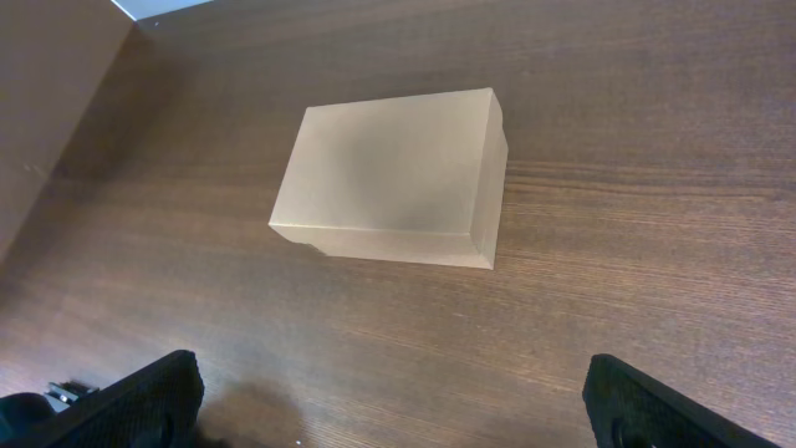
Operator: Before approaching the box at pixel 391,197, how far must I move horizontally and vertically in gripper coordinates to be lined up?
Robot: left: 0.4 cm; down: 5.1 cm
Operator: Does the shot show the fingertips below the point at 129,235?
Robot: yes
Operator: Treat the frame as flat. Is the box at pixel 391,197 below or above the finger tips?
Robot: above
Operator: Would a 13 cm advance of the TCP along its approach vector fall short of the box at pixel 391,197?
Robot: yes
